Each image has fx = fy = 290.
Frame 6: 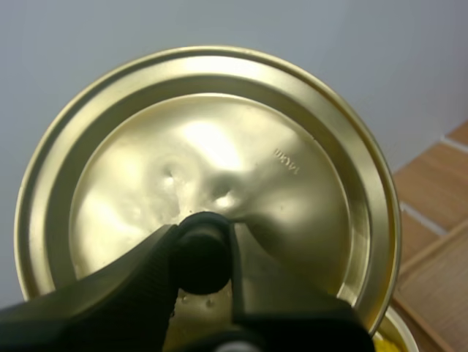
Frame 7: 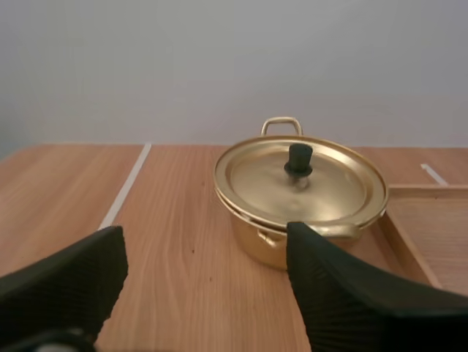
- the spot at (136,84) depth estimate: 0.432 m
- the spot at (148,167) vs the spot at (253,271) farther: the spot at (148,167)
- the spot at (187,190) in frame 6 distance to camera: 0.142 m
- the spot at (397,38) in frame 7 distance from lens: 0.399 m
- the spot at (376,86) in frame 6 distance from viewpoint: 0.413 m
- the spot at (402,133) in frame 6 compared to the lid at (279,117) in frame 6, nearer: the lid at (279,117) in frame 6
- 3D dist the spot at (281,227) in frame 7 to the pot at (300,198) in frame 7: 0.045 m
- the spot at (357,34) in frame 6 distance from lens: 0.355 m
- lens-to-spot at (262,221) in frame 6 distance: 0.143 m
